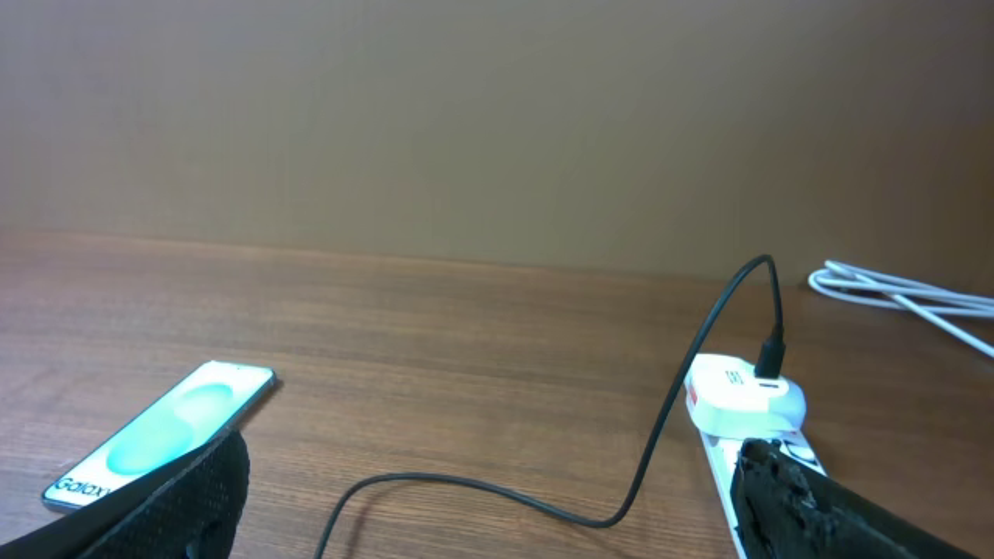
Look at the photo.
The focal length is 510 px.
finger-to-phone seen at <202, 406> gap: 35.6 cm.
